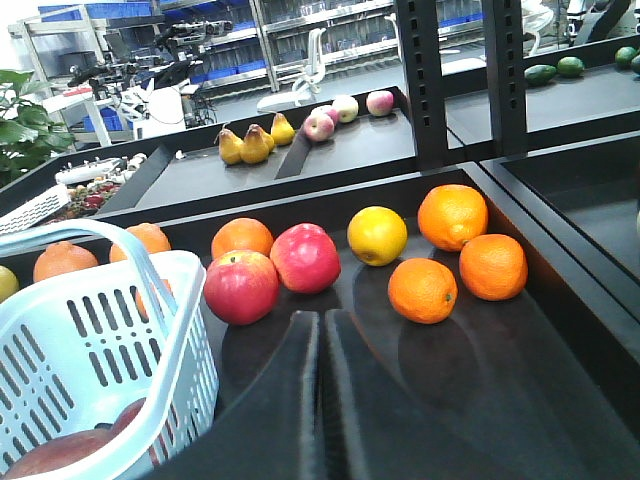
Tell me which of the point at [313, 306] and the point at [542, 361] sits nearer to the lens.

The point at [542, 361].

How far does the point at [313, 306] sit from the point at [525, 409]? A rough figure will do. Don't use digits.

Twenty-nine centimetres.

Estimate the distance between the camera and the point at [350, 350]. A rough figure will do. Don't use digits.

Ten centimetres.

Camera distance of the point at [34, 216]? A rough figure will do. Don't use digits.

One hundred twenty-two centimetres.

So how far away from us is the point at [525, 409] in this picture? A rough figure will do. Don't use digits.

Forty-three centimetres.

Quick one: depth of the point at [73, 391]? A rough figure will do. Don't use digits.

Fifty-three centimetres.

How far back from the lens is the point at [361, 292]? A rough figure will do. Don't use digits.

Sixty-six centimetres.

